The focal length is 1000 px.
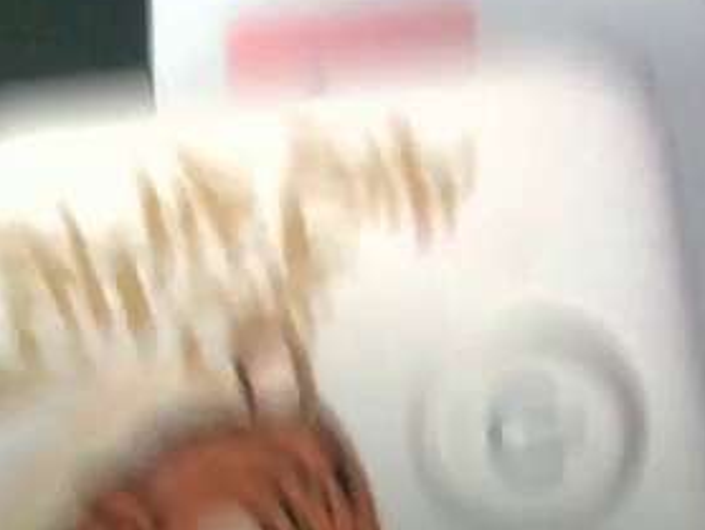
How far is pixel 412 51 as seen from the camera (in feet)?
0.432

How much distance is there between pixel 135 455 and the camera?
0.223 feet

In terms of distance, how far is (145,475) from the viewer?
0.068 m

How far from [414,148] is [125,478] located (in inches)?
1.18

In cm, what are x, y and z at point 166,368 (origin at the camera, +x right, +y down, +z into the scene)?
(-1.3, 0.7, 6.9)

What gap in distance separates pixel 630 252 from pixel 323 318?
0.021m

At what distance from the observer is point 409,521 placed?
65 mm

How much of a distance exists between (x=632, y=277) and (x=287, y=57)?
7.8 centimetres

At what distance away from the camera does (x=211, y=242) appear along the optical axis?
7.0 centimetres

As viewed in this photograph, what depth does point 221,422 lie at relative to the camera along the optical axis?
2.66 inches

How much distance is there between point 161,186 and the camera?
0.234ft

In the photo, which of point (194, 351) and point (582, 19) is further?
point (582, 19)

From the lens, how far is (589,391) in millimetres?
65

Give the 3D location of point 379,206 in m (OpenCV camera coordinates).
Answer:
(0.002, -0.004, 0.069)

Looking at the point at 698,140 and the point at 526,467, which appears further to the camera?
the point at 698,140

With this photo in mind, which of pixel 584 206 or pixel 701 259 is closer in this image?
pixel 584 206

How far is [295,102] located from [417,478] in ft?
0.090

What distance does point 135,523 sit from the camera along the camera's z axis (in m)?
0.067

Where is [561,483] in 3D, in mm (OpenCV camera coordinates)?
(13, 14, 64)

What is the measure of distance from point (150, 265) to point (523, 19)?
78mm
